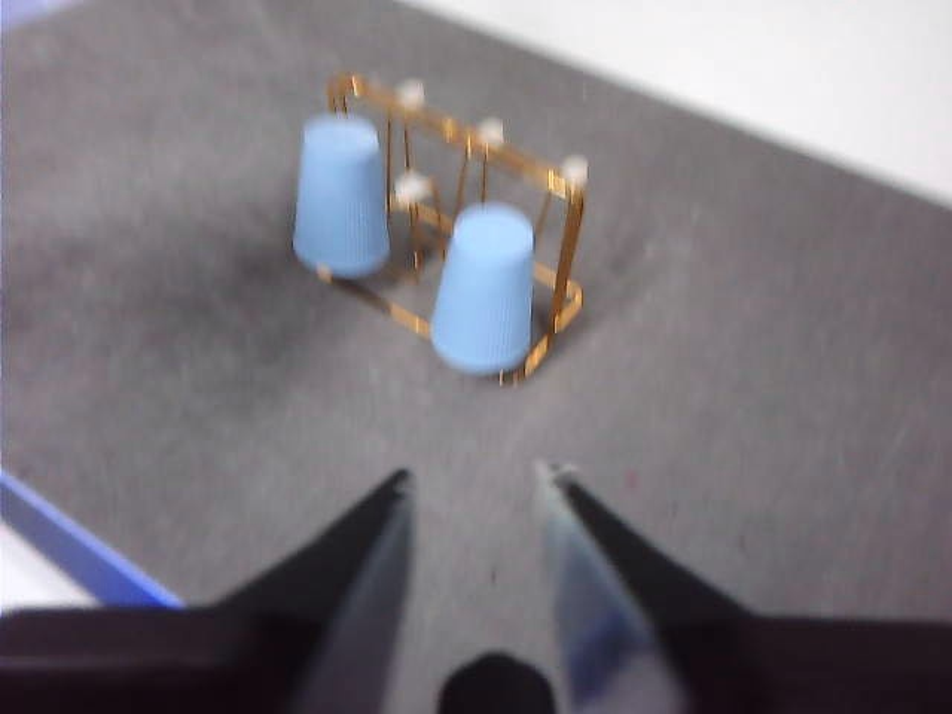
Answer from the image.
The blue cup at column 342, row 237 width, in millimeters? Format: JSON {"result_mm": 66}
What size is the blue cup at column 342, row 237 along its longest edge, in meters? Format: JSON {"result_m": 0.125}
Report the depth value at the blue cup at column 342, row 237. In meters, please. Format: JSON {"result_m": 0.530}
